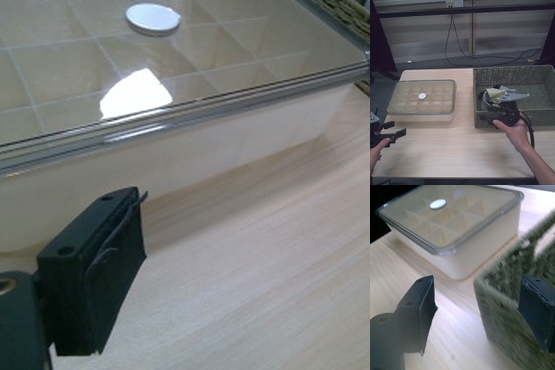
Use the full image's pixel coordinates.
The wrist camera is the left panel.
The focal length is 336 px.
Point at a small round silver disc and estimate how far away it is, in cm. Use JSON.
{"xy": [153, 17], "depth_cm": 22.1}
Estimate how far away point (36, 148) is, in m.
0.141
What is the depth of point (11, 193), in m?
0.150
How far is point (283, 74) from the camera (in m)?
0.274
